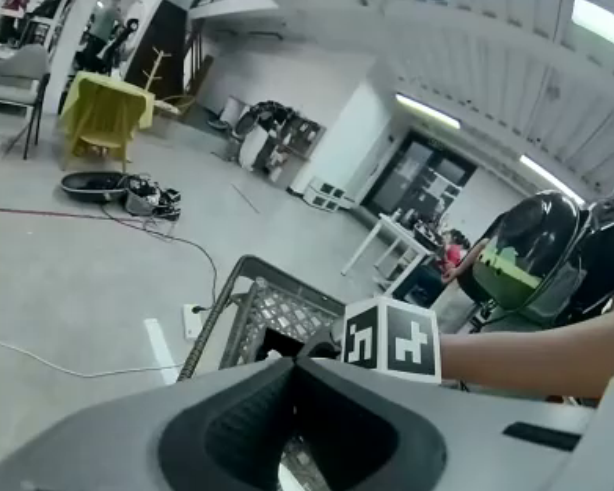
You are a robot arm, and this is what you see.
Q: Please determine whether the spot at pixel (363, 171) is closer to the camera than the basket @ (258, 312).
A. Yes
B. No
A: B.
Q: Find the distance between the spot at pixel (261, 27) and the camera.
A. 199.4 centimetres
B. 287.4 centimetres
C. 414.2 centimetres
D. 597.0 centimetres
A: C.
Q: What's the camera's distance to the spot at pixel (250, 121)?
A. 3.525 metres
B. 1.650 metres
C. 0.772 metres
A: A.
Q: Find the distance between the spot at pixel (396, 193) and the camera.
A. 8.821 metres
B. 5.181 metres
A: B.
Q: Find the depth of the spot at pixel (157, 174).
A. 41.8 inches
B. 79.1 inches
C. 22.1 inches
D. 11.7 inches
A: B.
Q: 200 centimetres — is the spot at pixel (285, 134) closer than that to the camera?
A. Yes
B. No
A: B.
